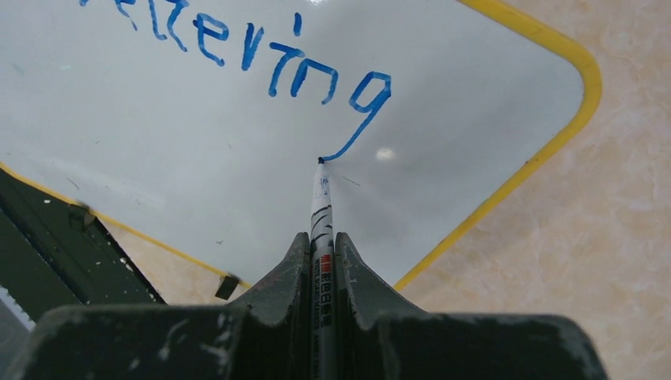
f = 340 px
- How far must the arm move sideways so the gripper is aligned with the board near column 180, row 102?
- 84 mm left to line up with the board near column 180, row 102.
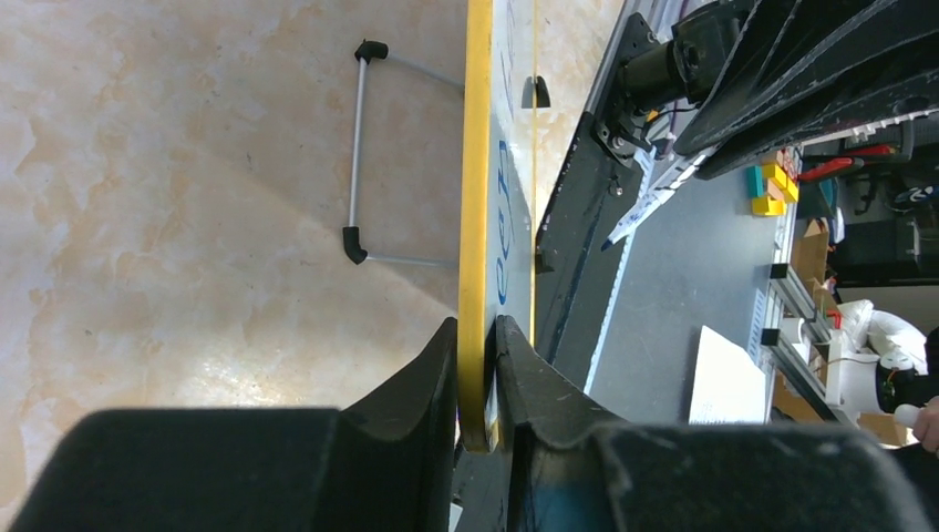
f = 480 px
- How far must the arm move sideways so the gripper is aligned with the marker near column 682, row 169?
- 96 mm right to line up with the marker near column 682, row 169.
